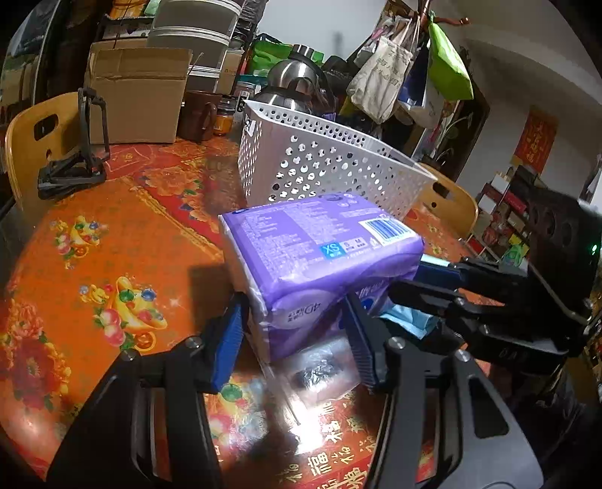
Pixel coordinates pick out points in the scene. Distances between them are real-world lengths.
How far is pixel x=298, y=92 located from pixel x=421, y=111? Tell me briefly.
Somewhere around 0.648 m.
Not the pixel distance, the real one: how far is pixel x=250, y=190 from pixel x=450, y=304? Tell me briefly.
Close to 0.240 m.
Which lies at a shorter distance from the camera: pixel x=421, y=111 or pixel x=450, y=304? Tell me briefly.
Going with pixel x=450, y=304.
If I'm looking through this camera, how far away is pixel x=406, y=295? Answer in a sentence.
It's about 0.138 m away.
does pixel x=298, y=92 sit further than 0.2 m away from the lens
Yes
i need the depth for pixel x=250, y=190
Answer in a sentence.
I'd say 0.274 m.
